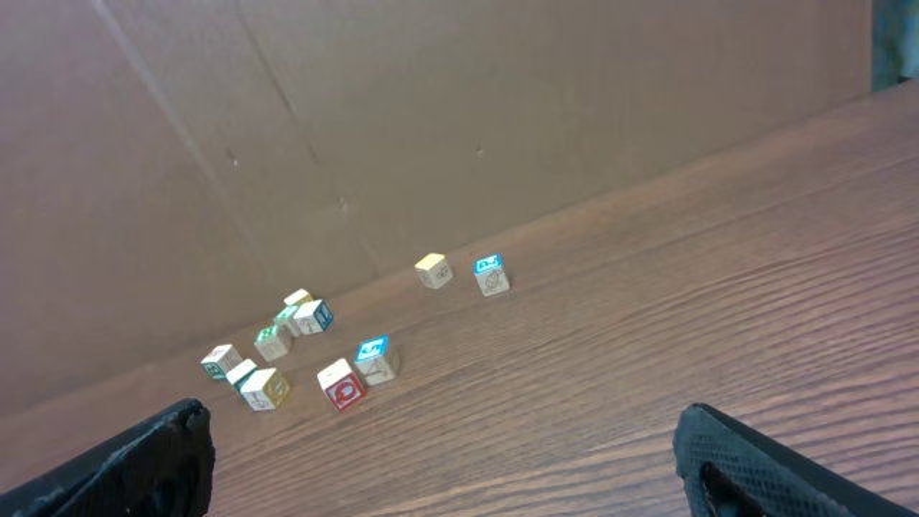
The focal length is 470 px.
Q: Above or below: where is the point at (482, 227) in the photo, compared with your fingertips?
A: above
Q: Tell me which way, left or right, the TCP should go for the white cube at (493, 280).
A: right
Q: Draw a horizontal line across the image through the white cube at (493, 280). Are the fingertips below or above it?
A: below
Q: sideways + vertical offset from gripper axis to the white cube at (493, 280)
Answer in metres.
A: 0.037 right; 0.154 down
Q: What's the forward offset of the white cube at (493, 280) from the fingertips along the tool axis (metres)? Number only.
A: 0.360
